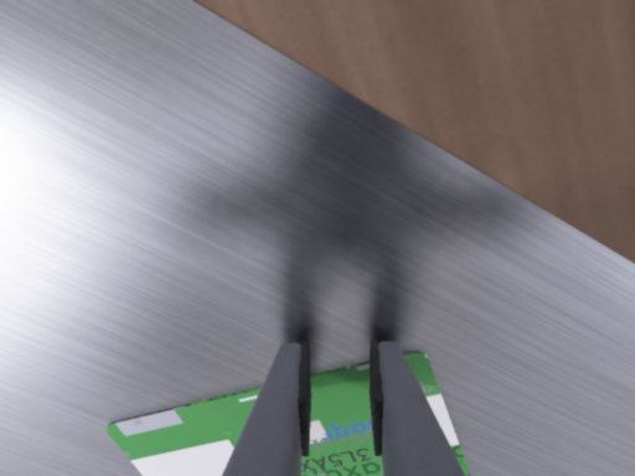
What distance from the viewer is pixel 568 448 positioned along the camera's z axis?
0.435 feet

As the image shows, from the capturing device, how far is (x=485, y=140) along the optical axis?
9.3cm

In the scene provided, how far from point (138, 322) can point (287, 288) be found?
36 millimetres

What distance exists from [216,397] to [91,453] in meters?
0.04

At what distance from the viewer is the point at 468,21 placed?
0.273 ft

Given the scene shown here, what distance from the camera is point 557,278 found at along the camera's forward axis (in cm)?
10.7

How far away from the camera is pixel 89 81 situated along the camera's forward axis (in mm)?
91

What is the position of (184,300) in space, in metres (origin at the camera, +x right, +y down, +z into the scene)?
(-0.029, 0.014, 0.115)

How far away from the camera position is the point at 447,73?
0.09m

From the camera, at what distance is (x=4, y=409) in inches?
5.38

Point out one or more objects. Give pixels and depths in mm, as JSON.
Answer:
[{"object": "card", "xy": [222, 419], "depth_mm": 133}]

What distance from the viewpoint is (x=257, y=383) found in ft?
0.42

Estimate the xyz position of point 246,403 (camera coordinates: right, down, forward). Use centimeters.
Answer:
(-1.8, 4.1, 12.9)
